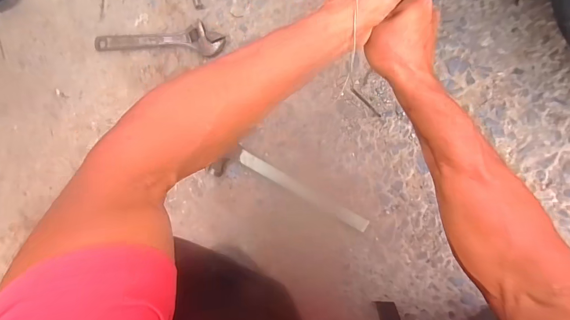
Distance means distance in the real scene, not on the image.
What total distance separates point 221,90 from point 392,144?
429 mm

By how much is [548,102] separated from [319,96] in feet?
1.365

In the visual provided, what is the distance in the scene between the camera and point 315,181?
62.5 centimetres

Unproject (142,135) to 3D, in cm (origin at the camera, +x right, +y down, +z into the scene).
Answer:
(-11.3, -2.0, 24.7)

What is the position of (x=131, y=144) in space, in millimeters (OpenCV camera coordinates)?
(-121, -12, 244)

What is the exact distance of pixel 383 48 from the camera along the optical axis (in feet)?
1.089

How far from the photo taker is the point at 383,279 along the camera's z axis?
62.5 cm

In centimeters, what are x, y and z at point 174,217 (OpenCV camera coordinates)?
(-24.0, 12.6, 67.5)

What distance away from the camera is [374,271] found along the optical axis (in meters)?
0.630

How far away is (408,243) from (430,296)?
10.9cm

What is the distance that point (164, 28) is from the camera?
675mm

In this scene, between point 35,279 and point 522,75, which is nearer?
point 35,279

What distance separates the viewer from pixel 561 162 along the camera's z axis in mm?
568

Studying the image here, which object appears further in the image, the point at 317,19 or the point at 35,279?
the point at 317,19

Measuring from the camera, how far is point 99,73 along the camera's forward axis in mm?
704

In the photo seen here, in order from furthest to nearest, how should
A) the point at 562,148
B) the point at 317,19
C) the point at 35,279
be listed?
the point at 562,148
the point at 317,19
the point at 35,279

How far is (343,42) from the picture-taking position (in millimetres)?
294

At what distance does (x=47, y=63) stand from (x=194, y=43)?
0.370 m

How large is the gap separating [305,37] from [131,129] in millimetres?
170

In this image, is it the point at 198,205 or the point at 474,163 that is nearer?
the point at 474,163

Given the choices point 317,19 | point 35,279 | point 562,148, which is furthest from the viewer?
point 562,148

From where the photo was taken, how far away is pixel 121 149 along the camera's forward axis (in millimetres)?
242

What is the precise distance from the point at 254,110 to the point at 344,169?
36.2 centimetres
